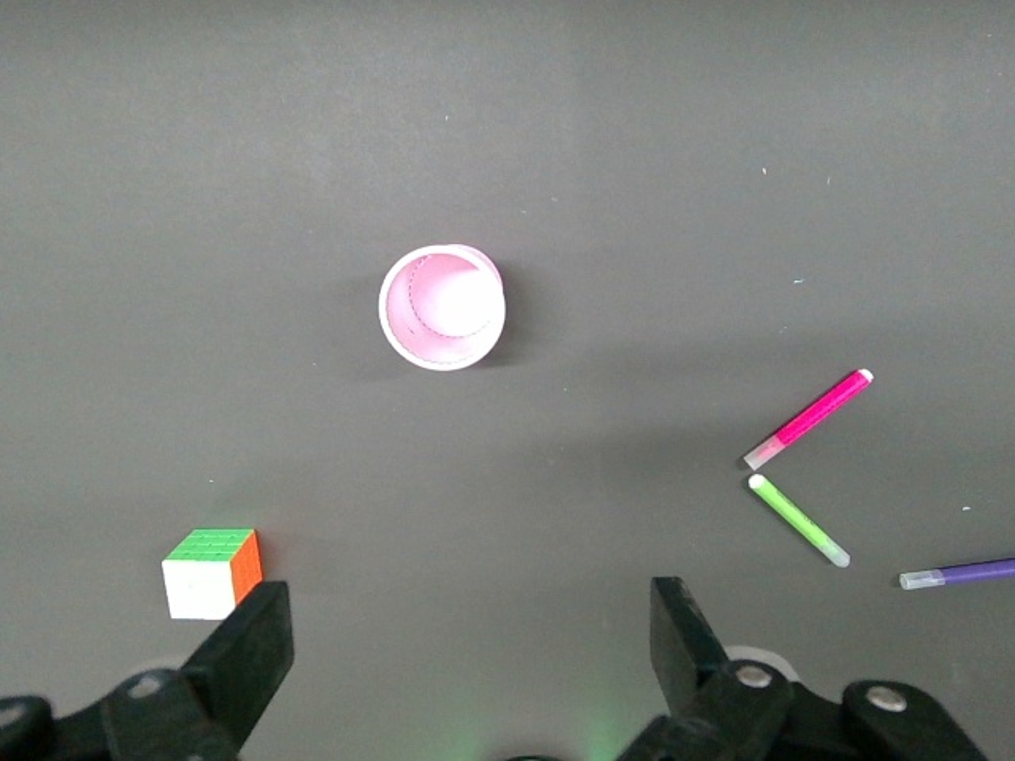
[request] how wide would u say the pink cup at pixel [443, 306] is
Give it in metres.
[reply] 0.089 metres.
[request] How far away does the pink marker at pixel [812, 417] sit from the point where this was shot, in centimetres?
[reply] 55.2 centimetres.
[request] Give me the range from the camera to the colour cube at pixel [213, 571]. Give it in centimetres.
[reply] 54.1 centimetres.
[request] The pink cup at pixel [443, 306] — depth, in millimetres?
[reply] 530 millimetres.
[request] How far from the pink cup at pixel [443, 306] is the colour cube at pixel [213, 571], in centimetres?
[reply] 31.0 centimetres.
